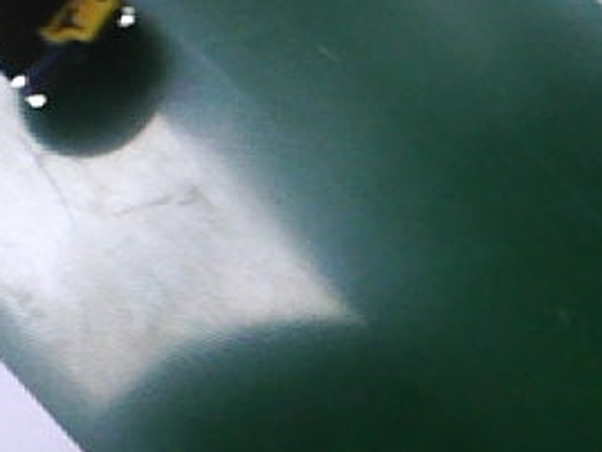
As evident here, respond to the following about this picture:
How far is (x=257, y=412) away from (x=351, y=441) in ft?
0.069

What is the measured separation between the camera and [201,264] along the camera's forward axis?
0.786 feet

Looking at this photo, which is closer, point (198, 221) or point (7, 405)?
point (198, 221)

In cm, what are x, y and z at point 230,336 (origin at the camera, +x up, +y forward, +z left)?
(-2.4, 23.8, 1.5)

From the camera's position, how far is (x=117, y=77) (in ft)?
0.802

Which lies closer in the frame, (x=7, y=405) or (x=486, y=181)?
(x=486, y=181)

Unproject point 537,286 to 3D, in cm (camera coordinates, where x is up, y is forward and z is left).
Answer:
(-1.3, 24.1, -5.0)

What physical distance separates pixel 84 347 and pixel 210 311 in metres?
0.029

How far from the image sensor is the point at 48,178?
9.51 inches

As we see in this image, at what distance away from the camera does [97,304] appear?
23.8 cm

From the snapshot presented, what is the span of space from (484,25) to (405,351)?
0.239 ft

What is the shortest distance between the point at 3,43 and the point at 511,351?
4.79 inches

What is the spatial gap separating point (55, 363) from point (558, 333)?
0.108 meters

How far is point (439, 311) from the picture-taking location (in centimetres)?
24.0

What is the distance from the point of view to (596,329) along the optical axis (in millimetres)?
240

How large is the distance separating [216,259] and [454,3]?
0.076 meters

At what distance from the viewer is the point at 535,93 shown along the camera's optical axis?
246 mm

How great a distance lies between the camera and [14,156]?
0.242m

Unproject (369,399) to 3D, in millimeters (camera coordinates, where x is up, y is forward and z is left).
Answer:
(-37, 237, -15)

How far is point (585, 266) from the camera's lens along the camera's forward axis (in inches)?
9.50
